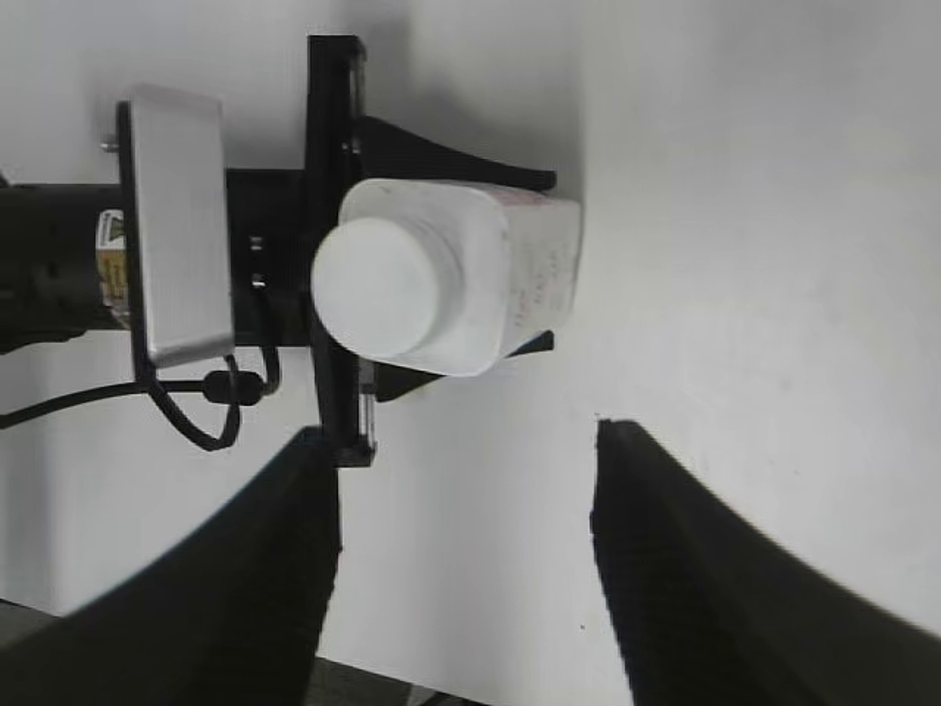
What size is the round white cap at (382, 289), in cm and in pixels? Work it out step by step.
Real size ~ 3.9 cm
Edge pixels: (313, 266), (443, 311)
Apparent size = sqrt((443 - 313)**2 + (311 - 266)**2) = 138 px
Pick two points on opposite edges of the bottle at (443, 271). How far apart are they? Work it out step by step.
Real size ~ 5.7 cm
Edge pixels: (431, 371), (455, 185)
Apparent size = sqrt((455 - 431)**2 + (371 - 185)**2) = 188 px
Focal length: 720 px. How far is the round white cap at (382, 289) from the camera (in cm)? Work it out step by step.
Depth = focal length * real size / apparent size = 720 * 3.9 / 138 = 20.3 cm
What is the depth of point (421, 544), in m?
0.365
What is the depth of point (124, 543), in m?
0.450
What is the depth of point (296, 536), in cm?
9.6
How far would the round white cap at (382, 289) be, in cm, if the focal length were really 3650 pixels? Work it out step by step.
Depth = focal length * real size / apparent size = 3650 * 3.9 / 138 = 103.2 cm
